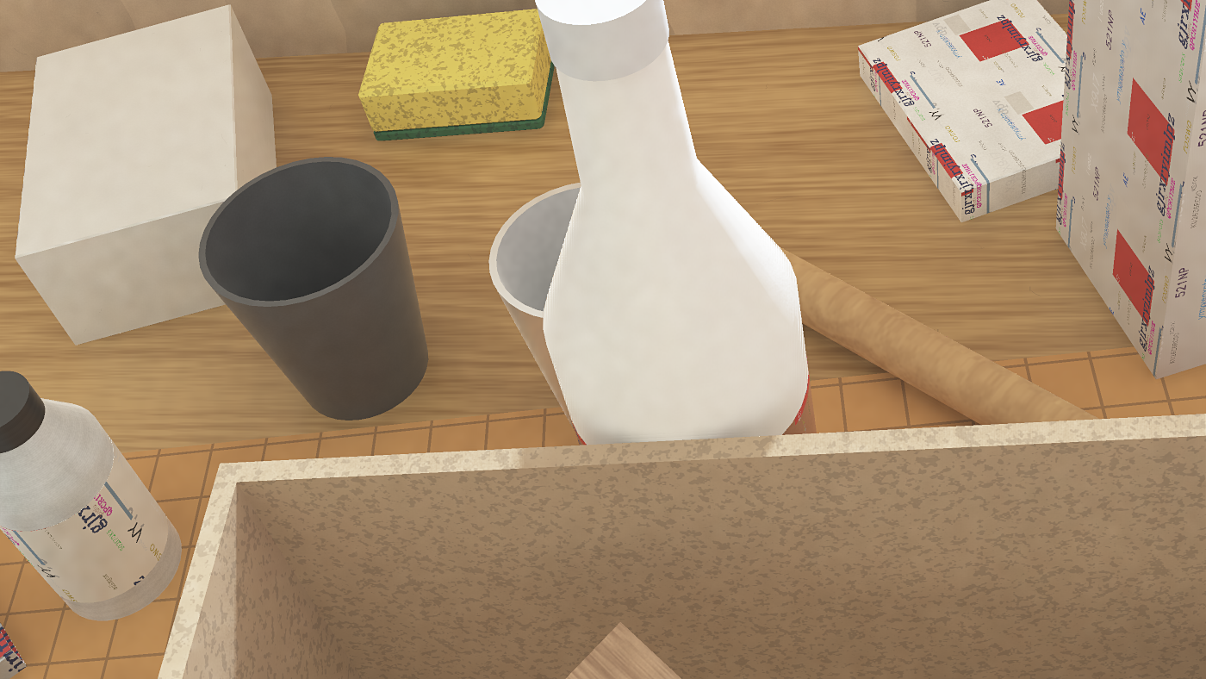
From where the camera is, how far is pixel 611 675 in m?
0.420

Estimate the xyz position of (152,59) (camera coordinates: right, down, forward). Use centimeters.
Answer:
(-23.5, -14.6, 78.5)

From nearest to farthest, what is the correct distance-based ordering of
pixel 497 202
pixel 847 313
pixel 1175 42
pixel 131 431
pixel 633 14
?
pixel 633 14 → pixel 1175 42 → pixel 847 313 → pixel 131 431 → pixel 497 202

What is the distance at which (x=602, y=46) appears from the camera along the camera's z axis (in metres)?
0.353

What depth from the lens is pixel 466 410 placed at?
0.677 m

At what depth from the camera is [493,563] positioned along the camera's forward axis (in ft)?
1.560

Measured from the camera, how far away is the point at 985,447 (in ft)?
1.346

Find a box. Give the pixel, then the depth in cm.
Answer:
[977,101], 71.5 cm

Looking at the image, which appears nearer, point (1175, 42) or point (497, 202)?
point (1175, 42)

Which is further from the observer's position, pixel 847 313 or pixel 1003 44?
pixel 1003 44

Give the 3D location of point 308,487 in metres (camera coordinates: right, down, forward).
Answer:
(-0.088, 0.044, 0.450)

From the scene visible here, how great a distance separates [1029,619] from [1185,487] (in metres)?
0.082

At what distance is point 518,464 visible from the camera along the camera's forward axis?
0.435 m

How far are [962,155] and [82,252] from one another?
1.356 feet

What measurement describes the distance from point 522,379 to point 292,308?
0.392ft

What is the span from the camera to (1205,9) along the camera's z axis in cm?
48.0

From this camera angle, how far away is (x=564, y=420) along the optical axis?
26.07 inches
